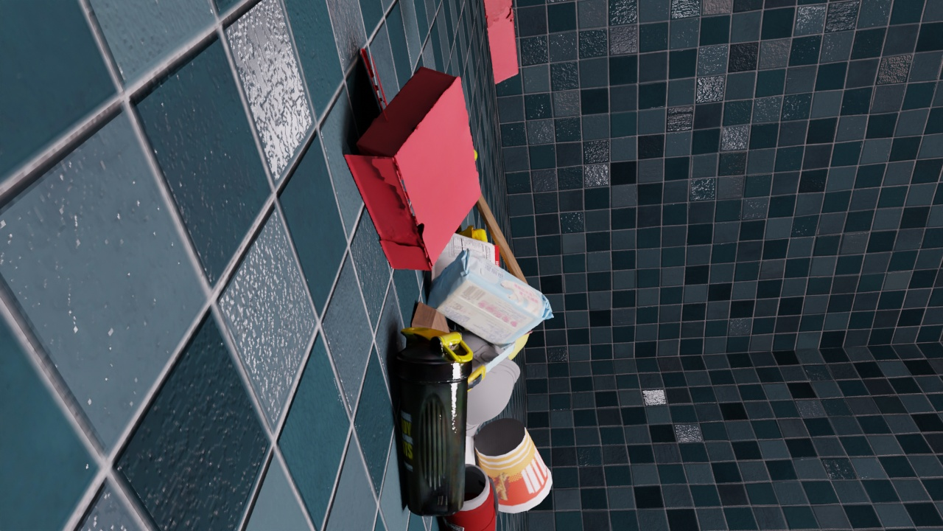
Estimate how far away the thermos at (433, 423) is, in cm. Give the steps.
Opposite edges: (434, 330), (424, 516)
Actual span across the view ≈ 22.8 cm
Span in pixels = √((434 - 424)² + (516 - 330)²) = 186 px
Focal length ≈ 680 px
Distance from the camera = focal length · actual span / span in pixels = 680 · 22.8 / 186 = 83.4 cm
